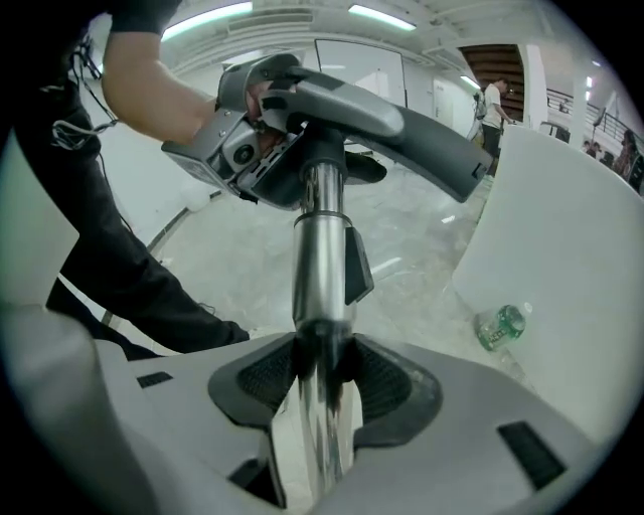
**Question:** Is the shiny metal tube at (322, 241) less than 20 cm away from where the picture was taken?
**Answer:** yep

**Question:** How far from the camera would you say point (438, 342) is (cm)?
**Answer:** 38.3 cm

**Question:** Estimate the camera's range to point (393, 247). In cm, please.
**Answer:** 73.1 cm

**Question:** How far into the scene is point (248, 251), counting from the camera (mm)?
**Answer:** 892 mm

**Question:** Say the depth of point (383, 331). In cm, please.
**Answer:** 45.4 cm

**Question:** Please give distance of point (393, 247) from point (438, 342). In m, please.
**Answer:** 0.474 m

